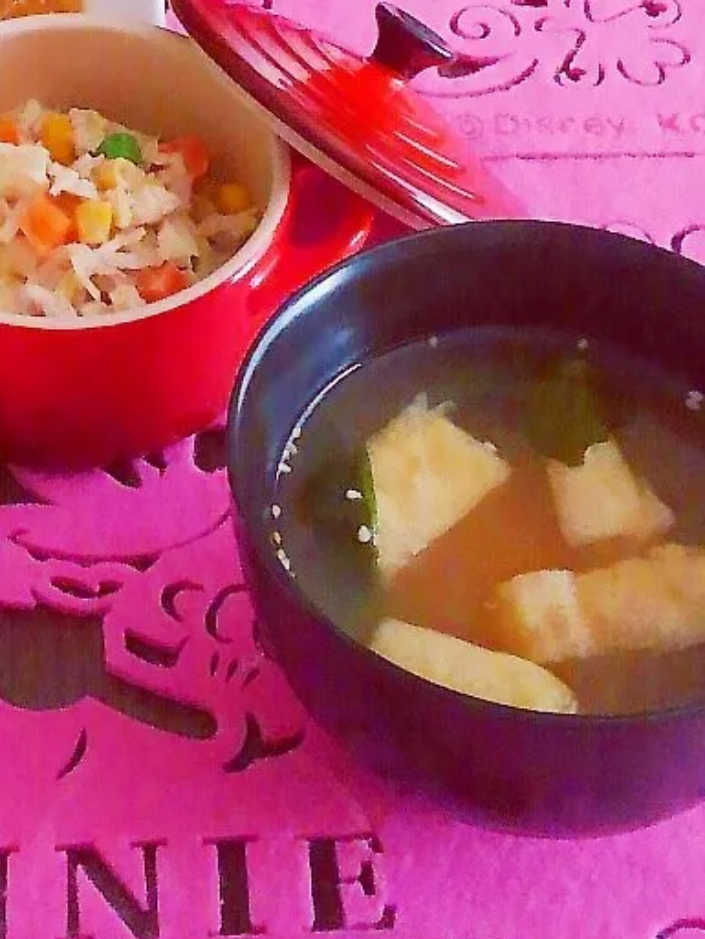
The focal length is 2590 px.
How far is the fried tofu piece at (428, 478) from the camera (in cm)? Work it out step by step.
Endpoints: (379, 568), (505, 461)
Real size ≈ 3.4 cm
Apparent size = √((505 - 379)² + (568 - 461)²) = 165 px
Distance from the camera = focal length · real size / apparent size = 2590 · 3.4 / 165 = 53.4 cm
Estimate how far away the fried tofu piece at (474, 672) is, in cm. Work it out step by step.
Endpoints: (372, 638), (577, 702)
Real size ≈ 4.1 cm
Apparent size = √((577 - 372)² + (702 - 638)²) = 215 px
Distance from the camera = focal length · real size / apparent size = 2590 · 4.1 / 215 = 49.4 cm
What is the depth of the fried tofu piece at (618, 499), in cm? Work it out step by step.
Endpoints: (563, 536), (664, 502)
Real size ≈ 2.2 cm
Apparent size = √((664 - 563)² + (536 - 502)²) = 107 px
Distance from the camera = focal length · real size / apparent size = 2590 · 2.2 / 107 = 53.3 cm
